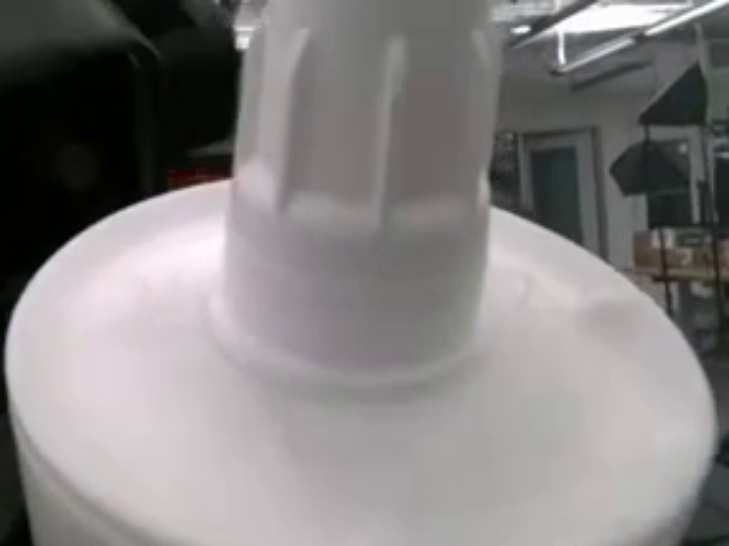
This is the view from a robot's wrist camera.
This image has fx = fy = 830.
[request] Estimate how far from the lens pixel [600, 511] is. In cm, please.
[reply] 6.1 cm
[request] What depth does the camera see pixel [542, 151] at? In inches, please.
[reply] 217.1 in
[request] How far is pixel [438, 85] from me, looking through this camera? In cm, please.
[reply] 6.0 cm
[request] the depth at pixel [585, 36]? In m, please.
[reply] 5.416 m
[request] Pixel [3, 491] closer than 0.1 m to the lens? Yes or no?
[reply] Yes
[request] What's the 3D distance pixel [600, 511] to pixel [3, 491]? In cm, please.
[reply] 4.5 cm
